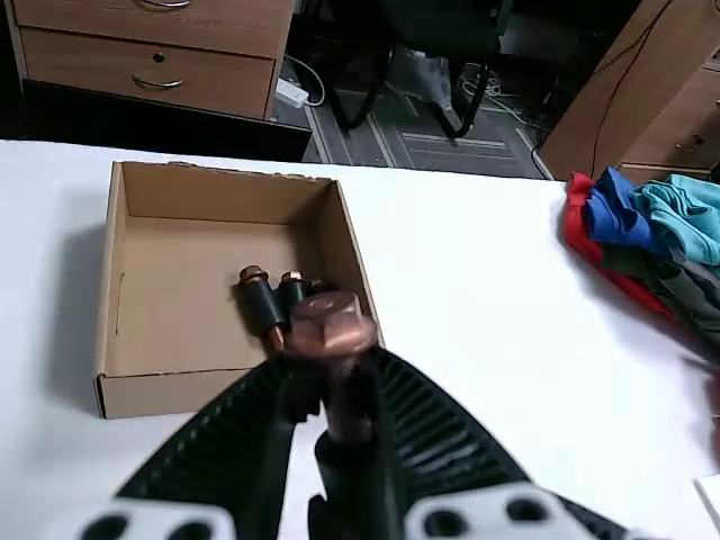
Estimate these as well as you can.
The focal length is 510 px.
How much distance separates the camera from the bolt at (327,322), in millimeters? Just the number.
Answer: 118
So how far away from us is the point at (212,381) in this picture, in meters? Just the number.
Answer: 0.270
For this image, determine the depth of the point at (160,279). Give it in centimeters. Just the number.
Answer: 34.2
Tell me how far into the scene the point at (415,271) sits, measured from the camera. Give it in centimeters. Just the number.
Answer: 42.3
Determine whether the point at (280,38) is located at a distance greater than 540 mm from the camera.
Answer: Yes
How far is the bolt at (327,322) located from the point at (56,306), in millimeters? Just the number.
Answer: 261
